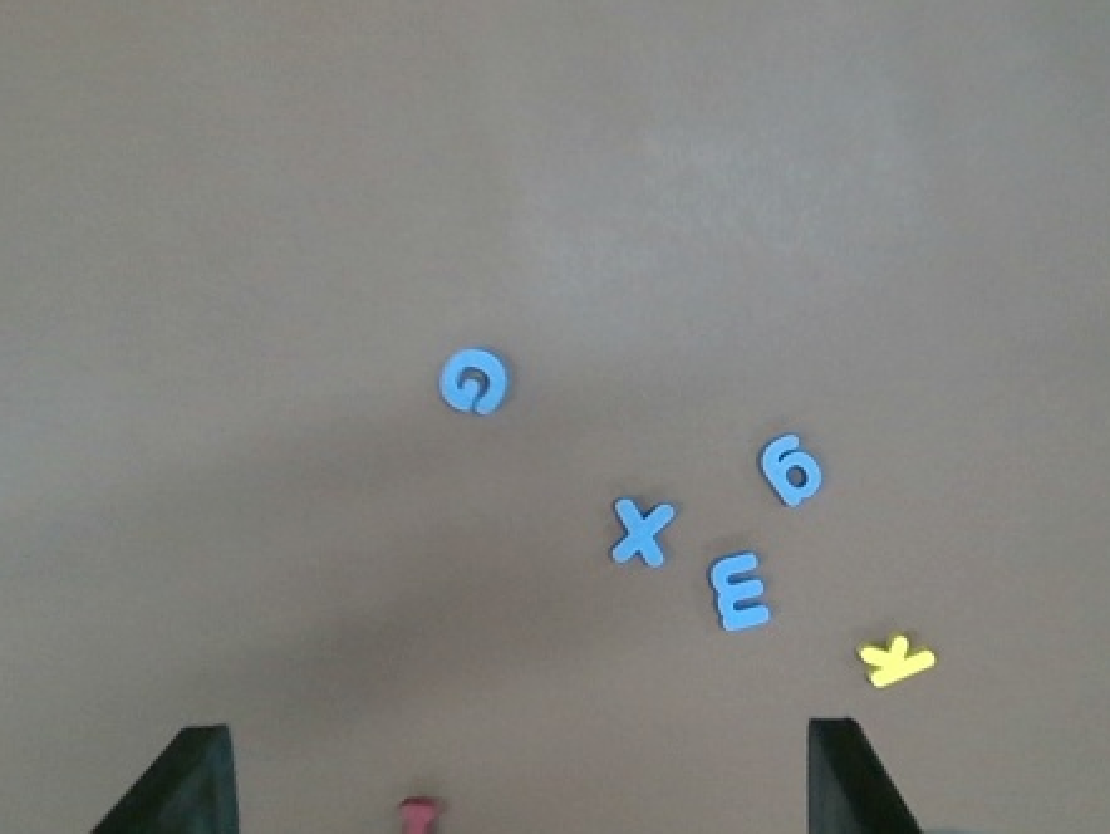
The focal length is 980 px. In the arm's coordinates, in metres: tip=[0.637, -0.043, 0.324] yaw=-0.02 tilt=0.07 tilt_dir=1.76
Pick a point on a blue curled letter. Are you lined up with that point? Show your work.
Blue curled letter: pixel (473, 383)
Where the gripper would land: (570, 464)
Offset right in the picture: about -0.048 m
Offset up in the picture: about 0.043 m
Picture right, in the arm's axes = (cos(yaw), sin(yaw)) = (cos(-0.02), sin(-0.02)) = (1.000, -0.020)
Picture up, in the arm's axes = (-sin(yaw), cos(yaw)) = (0.020, 1.000)
Move = offset right * picture right + offset up * picture up = -0.048 * (1.000, -0.020) + 0.043 * (0.020, 1.000) = (-0.047, 0.044) m
New position = tip + move = (0.637, -0.043) + (-0.047, 0.044) = (0.590, 0.001) m
Distance to move = sqrt((-0.047)^2 + 0.044^2) = 0.064 m
Lined up (within 0.02 m)? 0.064 >= 0.02, so no
